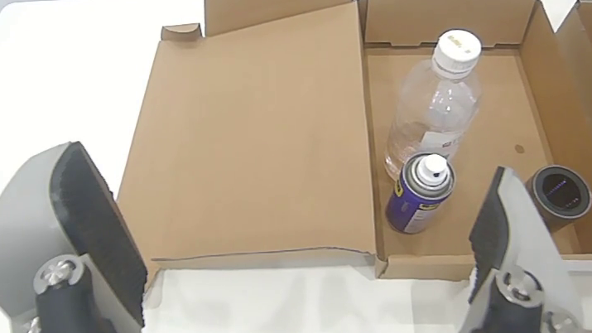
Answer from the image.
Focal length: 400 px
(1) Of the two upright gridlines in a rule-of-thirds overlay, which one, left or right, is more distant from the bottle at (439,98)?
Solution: left
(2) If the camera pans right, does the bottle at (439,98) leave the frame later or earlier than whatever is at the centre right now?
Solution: later
